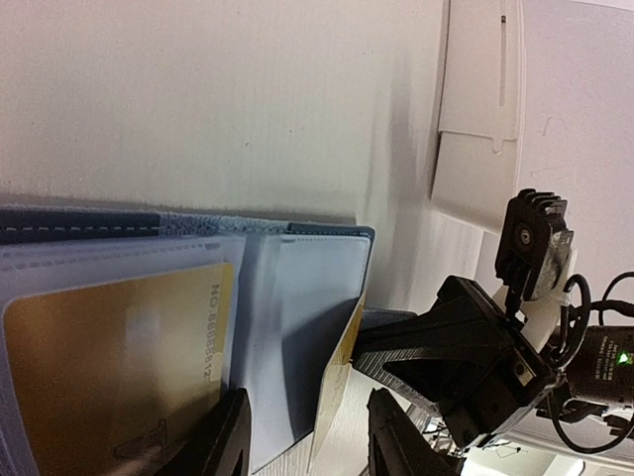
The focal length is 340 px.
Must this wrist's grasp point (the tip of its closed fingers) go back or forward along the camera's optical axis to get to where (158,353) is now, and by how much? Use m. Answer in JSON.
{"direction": "back", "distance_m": 0.026}

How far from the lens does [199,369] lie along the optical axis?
78 millimetres

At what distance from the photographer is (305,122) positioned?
10.8 cm

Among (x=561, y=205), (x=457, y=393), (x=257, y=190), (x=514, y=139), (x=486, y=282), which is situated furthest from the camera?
(x=486, y=282)

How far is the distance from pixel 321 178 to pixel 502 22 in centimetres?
21.6

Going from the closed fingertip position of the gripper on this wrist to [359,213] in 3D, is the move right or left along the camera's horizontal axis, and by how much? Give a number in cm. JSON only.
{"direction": "right", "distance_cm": 2.3}

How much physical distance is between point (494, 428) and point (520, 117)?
19.9 centimetres

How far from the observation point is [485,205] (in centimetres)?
21.0

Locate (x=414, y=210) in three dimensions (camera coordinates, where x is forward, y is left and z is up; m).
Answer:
(0.216, -0.071, 0.014)

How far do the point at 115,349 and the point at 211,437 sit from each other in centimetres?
3.1

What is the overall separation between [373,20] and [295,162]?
0.084m

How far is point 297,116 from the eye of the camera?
0.104 metres

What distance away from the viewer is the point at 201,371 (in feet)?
0.257

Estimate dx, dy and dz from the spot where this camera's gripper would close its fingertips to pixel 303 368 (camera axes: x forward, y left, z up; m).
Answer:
(0.033, 0.001, -0.001)

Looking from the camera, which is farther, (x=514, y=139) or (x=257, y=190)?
(x=514, y=139)

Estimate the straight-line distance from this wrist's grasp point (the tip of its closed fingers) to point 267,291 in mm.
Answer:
38

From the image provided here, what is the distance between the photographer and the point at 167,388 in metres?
0.070

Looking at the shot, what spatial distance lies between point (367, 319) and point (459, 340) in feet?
0.163

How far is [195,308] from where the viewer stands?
0.073 meters

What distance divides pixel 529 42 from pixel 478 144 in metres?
0.618

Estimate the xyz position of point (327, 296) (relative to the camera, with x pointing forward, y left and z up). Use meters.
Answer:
(0.126, -0.007, -0.024)

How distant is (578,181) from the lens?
549 millimetres

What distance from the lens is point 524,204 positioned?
0.148 metres

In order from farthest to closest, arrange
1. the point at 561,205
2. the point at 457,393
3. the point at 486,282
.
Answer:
the point at 486,282 > the point at 457,393 > the point at 561,205

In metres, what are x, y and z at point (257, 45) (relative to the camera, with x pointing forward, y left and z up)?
(0.084, 0.014, 0.052)

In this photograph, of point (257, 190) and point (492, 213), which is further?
point (492, 213)

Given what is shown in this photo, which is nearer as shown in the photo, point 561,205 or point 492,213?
point 561,205
